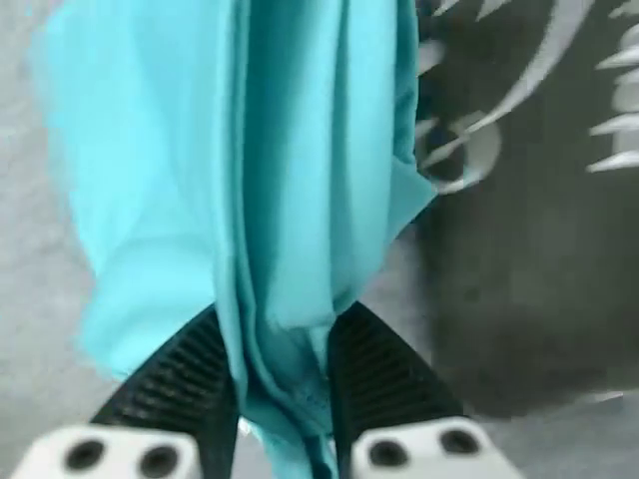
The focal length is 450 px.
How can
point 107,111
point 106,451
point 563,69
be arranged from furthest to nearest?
point 107,111, point 563,69, point 106,451

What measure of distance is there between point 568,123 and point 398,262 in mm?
85

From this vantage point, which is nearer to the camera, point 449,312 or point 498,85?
point 498,85

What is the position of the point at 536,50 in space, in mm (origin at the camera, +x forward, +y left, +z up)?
(155, -76, 62)

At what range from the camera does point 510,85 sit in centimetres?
15.9

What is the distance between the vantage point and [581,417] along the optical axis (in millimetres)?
216

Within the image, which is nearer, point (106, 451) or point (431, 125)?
point (106, 451)

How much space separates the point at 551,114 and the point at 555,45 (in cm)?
2.3

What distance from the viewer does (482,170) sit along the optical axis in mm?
168

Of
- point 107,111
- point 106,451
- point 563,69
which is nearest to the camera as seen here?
point 106,451

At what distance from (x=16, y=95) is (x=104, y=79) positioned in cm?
5.1

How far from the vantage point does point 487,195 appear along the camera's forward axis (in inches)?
6.79

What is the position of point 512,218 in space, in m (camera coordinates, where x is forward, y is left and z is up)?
(0.174, -0.076, 0.006)

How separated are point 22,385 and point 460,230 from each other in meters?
0.23

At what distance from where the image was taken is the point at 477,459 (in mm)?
74

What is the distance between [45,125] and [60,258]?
0.201 feet

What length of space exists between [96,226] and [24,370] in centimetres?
9.3

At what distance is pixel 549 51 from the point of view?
6.10 inches

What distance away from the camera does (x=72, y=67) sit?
18.6cm

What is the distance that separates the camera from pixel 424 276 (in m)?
0.20

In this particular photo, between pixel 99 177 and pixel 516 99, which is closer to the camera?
pixel 516 99

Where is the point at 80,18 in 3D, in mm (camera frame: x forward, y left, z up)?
(181, 93, 86)

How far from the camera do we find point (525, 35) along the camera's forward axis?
0.15 meters
